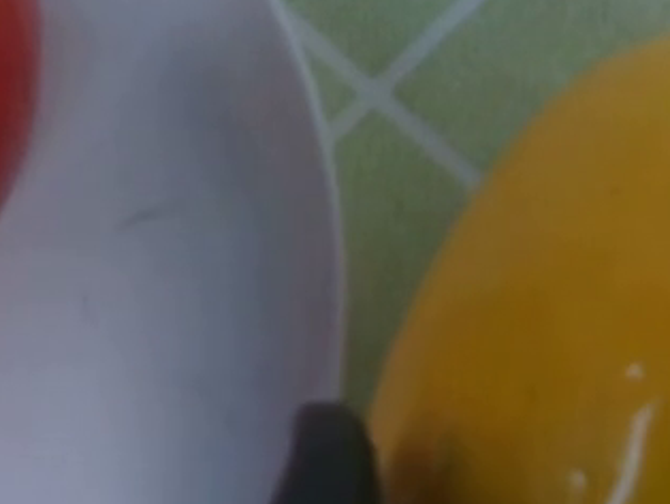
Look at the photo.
At what distance from the camera does the spot at [368, 347] appear, in m?
0.181 m
Estimate depth: the spot at [312, 468]. I need it in m.
0.101 m
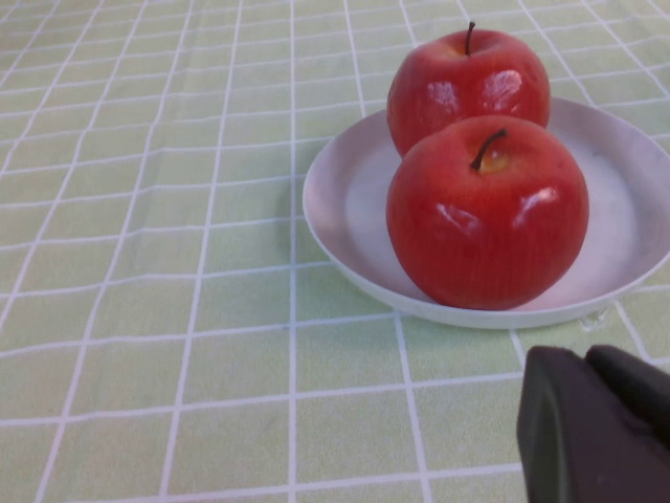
At what distance from the camera does the spot at [544, 90] appear, in m?
0.298 m
Estimate depth: the spot at [339, 324]. I need it in m.
0.284 m
